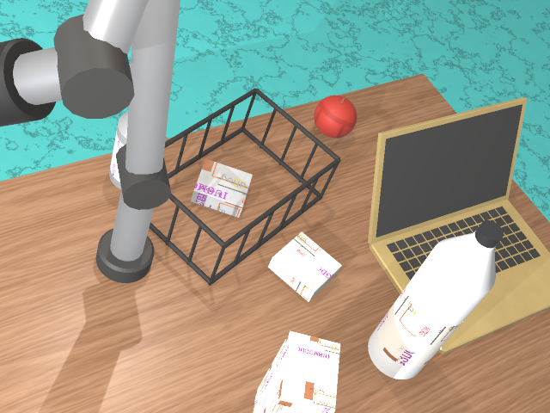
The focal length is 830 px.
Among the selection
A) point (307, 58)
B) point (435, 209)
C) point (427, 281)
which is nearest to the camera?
point (427, 281)

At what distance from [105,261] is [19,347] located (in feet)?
0.534

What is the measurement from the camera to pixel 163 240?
1.238 metres

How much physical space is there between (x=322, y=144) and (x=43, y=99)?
2.129 feet

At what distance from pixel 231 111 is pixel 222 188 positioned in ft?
0.420

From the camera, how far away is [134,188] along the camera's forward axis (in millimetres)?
1019

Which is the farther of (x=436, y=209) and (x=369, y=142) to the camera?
(x=369, y=142)

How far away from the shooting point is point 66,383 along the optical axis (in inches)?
42.08

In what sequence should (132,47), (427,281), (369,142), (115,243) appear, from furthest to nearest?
1. (369,142)
2. (115,243)
3. (427,281)
4. (132,47)

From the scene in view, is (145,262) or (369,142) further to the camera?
(369,142)

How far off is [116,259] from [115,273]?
0.019 meters

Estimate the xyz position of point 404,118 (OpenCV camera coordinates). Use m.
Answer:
(0.243, -0.166, 1.563)

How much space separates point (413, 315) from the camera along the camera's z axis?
110.1 centimetres

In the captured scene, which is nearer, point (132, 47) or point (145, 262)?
point (132, 47)

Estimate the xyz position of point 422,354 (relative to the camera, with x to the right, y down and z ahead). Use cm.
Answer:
(20.4, 20.4, 114.8)

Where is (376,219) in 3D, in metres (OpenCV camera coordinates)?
(0.162, 0.021, 1.318)

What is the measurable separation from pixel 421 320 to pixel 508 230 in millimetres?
415

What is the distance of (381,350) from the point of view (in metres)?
1.185

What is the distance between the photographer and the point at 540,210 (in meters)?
2.488

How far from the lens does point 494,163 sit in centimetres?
142.1

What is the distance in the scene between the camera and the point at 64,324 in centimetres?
111.8

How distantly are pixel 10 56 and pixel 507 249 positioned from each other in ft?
3.112

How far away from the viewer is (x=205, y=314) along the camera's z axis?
3.894ft
